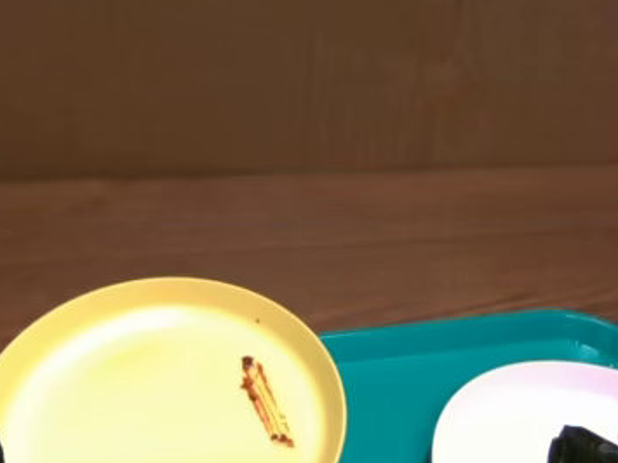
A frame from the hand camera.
Q1. A person stands in front of the camera, facing it. Which of their hands, right or left, is nearer to the white plate @ 503,460?
A1. Left

Q2. Taking max over x of the image's centre point and the yellow-green plate @ 161,416, which would be picked, the object or the centre?
A2. The centre

